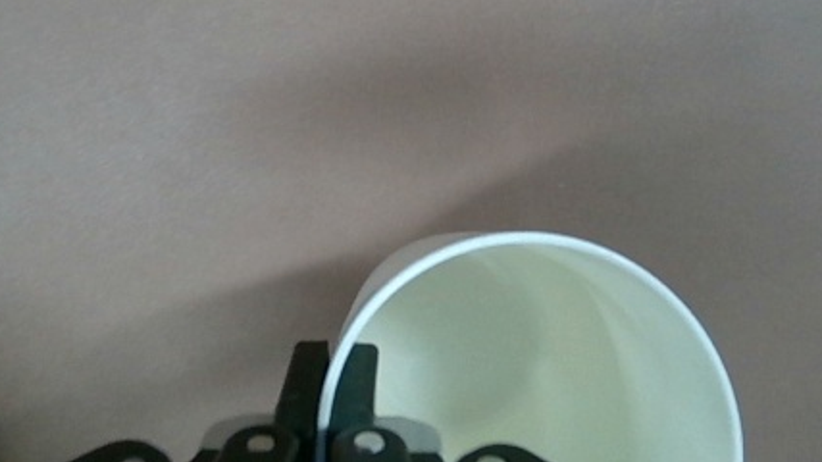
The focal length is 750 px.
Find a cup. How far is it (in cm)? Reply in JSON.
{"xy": [538, 343], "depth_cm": 20.9}
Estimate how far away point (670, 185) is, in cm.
25.6
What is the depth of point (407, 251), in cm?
18.2
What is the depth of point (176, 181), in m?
0.24
